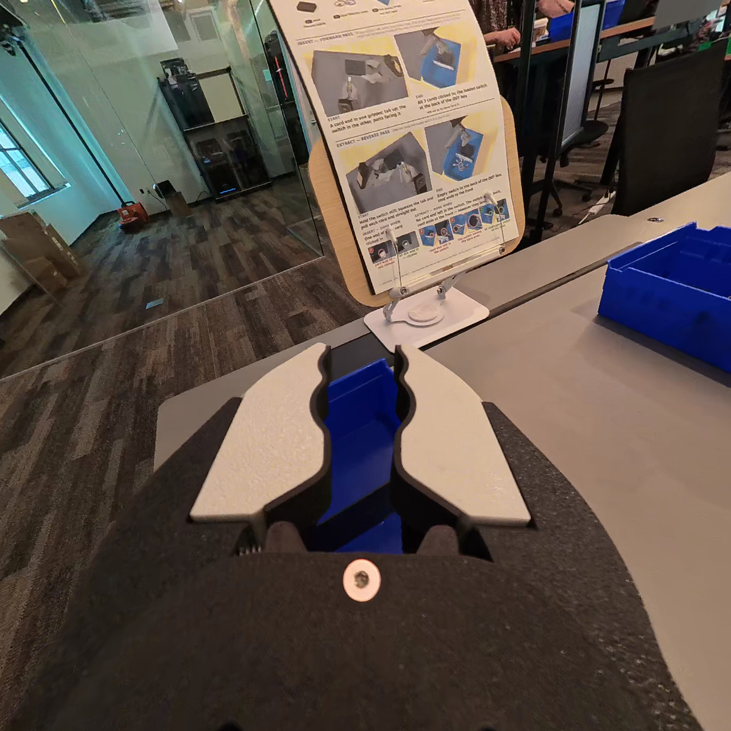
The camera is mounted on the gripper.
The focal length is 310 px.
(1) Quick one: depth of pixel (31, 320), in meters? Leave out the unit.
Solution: 3.14
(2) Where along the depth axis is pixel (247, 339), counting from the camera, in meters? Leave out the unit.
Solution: 2.08
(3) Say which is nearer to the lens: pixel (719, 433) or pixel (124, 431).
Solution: pixel (719, 433)
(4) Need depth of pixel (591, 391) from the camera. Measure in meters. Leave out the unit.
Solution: 0.44
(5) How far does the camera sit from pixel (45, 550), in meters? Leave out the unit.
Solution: 1.21
